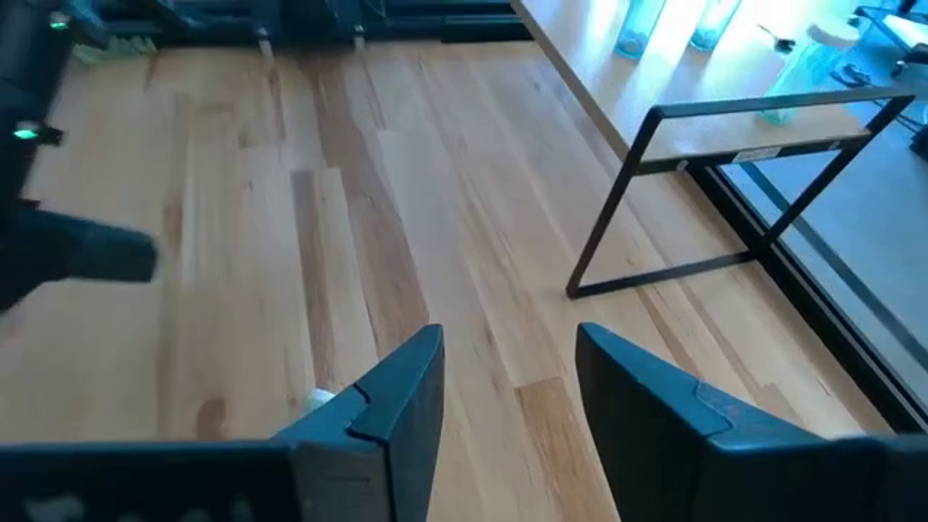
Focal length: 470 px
fingertip distance (the white cap) - 30.0 centimetres
the light blue bottle at (635, 44) left/right of gripper - right
Image-frame vertical shift to point the fingers at the light blue bottle at (635, 44) - up
the light blue bottle at (635, 44) depth from viewpoint - 34.1 centimetres
